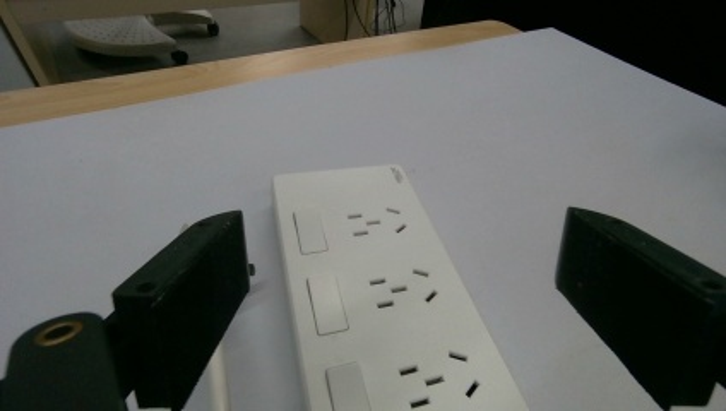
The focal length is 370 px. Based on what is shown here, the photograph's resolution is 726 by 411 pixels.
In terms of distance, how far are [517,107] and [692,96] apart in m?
0.251

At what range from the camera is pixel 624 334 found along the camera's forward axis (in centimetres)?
7.7

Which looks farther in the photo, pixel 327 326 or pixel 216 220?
pixel 327 326

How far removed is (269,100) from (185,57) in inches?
61.29

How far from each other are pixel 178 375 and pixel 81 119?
0.983 ft

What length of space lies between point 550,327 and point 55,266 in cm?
26.7

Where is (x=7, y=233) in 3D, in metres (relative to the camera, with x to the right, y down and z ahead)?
(-0.198, 0.016, 0.205)

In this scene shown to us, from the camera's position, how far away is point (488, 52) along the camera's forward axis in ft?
1.545

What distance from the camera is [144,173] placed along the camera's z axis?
9.82 inches

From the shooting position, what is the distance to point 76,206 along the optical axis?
0.734 feet

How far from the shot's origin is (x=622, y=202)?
286mm

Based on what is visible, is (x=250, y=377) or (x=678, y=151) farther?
(x=678, y=151)

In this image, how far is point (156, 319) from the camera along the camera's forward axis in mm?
63

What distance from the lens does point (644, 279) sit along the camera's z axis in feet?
0.236

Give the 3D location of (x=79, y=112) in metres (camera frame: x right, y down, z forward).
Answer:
(-0.243, -0.080, 0.315)

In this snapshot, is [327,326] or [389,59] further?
[389,59]

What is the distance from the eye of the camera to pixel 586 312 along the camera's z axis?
8.8 centimetres

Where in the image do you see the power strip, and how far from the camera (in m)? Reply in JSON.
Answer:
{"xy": [377, 290], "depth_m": 0.178}
